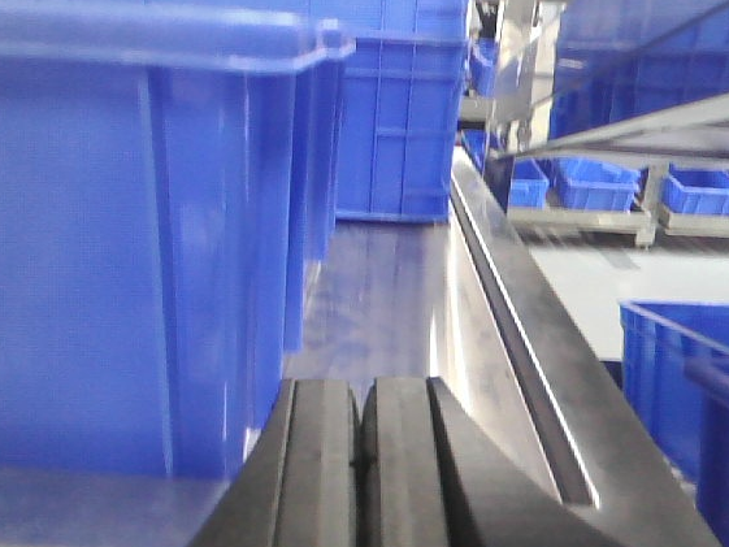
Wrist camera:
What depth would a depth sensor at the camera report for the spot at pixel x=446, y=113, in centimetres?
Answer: 54.5 centimeters
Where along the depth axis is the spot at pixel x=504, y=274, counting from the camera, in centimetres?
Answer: 45.0 centimeters
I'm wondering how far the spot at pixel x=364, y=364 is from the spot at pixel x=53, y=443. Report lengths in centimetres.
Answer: 15.0 centimeters
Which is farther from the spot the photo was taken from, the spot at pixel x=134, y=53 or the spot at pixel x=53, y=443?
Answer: the spot at pixel x=53, y=443
